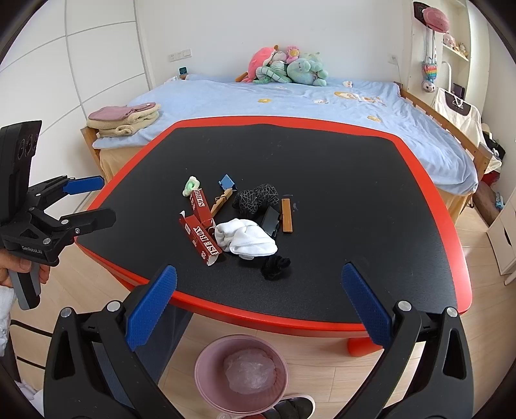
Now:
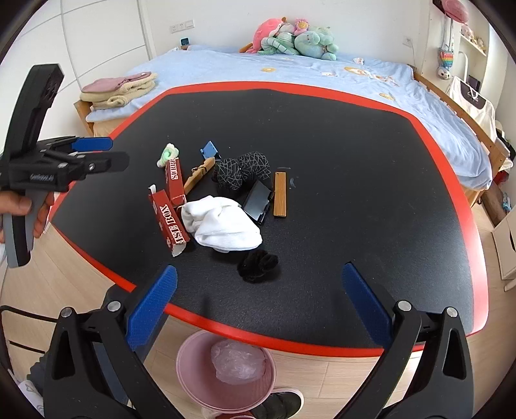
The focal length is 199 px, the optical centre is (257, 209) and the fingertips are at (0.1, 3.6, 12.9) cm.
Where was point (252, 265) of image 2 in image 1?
[272, 266]
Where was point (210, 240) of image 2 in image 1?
[241, 250]
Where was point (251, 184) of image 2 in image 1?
[265, 209]
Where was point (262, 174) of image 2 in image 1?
[272, 201]
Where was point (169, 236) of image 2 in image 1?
[204, 250]
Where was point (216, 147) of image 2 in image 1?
[232, 180]
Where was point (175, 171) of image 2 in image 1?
[201, 200]
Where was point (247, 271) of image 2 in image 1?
[268, 271]
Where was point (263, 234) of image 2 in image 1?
[277, 245]
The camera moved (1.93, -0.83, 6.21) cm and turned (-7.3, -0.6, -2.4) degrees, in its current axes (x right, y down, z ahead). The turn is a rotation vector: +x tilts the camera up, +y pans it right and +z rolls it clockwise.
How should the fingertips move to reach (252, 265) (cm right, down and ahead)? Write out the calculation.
Match in image 1: (272, 266)
Lens distortion: small
With the camera's turn undone = (272, 266) rotated by (7.3, 0.6, 2.4) degrees = (272, 240)
Shift in y = 240 - 265 = -25 px
Pixels from centre = 240 - 209 = 31 px
Depth = (focal length × move down - pixels from centre × move ahead) / shift = (199 × (-0.83) - 31 × 6.21) / (-25) = (-165.17 - 192.51) / (-25) = -357.68 / (-25) = 14.3 cm
Right of the camera ≈ -0.4 cm
Down from the camera ≈ 4.2 cm
From the fingertips = (right, down, depth) - fingertips = (-0.4, 4.2, 14.3) - (0.1, 3.6, 12.9) = (-0.5, 0.6, 1.4) cm
Between the fingers? maybe
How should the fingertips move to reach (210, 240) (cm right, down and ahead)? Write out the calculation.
Match in image 1: (241, 250)
Lens distortion: small
With the camera's turn undone = (241, 250) rotated by (7.3, 0.6, 2.4) degrees = (242, 223)
Shift in x = 242 - 210 = 32 px
Pixels from centre = 242 - 257 = -15 px
Depth = (focal length × move right - pixels from centre × move ahead) / shift = (199 × 1.93 - (-15) × 6.21) / 32 = (384.07 - (-93.15)) / 32 = 477.22 / 32 = 14.9 cm
Right of the camera ≈ -3.7 cm
Down from the camera ≈ 2.4 cm
From the fingertips = (right, down, depth) - fingertips = (-3.7, 2.4, 14.9) - (0.1, 3.6, 12.9) = (-3.8, -1.2, 2.0) cm
Between the fingers? no
